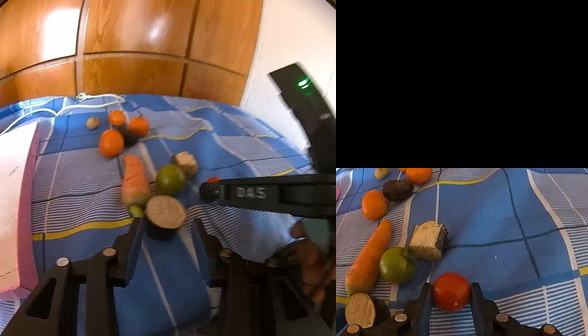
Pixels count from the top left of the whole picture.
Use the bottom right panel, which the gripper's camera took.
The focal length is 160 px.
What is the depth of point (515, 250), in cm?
13.3
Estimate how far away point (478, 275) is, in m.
0.129
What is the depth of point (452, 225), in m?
0.163
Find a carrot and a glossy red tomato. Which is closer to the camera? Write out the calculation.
Carrot: pixel (368, 258), depth ≈ 14.1 cm
Glossy red tomato: pixel (452, 291), depth ≈ 10.7 cm
Depths: 10.7 < 14.1
Answer: glossy red tomato
